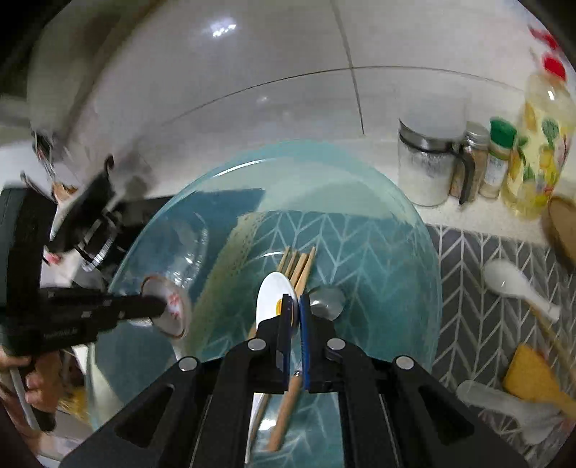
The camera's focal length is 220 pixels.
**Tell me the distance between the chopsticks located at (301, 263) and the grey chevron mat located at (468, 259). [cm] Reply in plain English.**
About 19.0 cm, straight-line.

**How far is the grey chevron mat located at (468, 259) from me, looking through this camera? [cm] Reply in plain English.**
That's 18.5 cm.

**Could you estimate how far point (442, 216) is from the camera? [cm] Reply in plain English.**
23.0 cm, roughly.

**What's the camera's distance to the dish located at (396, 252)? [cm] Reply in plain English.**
The camera is 22.0 cm from the dish located at (396, 252).

